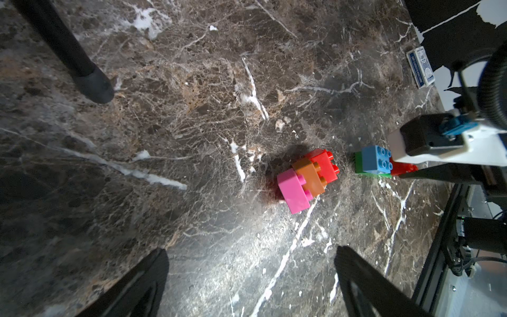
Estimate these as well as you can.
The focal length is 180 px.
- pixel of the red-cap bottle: not in this picture
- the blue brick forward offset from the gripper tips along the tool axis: 5.7 inches
